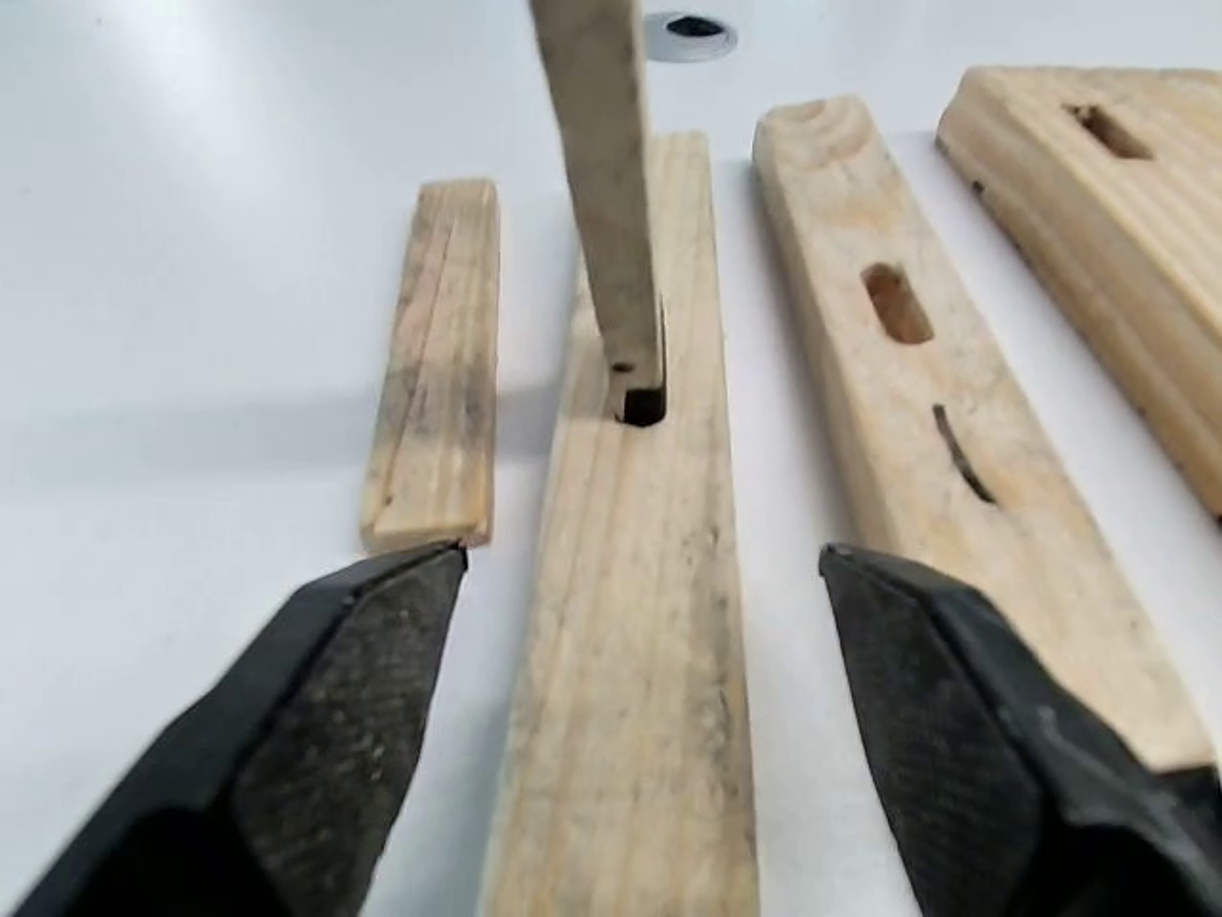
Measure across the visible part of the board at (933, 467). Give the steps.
Actual size ≈ 4.2 cm
Edges: (852, 513), (1032, 413)
Apparent size = √((1032 - 852)² + (513 - 413)²) = 206 px
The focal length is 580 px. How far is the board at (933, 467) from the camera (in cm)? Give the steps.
Distance = focal length × actual size / apparent size = 580 × 4.2 / 206 = 11.8 cm
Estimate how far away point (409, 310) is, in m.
0.155
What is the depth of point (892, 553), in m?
0.109
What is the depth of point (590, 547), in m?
0.109
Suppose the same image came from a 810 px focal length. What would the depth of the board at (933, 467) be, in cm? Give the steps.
Distance = focal length × actual size / apparent size = 810 × 4.2 / 206 = 16.5 cm
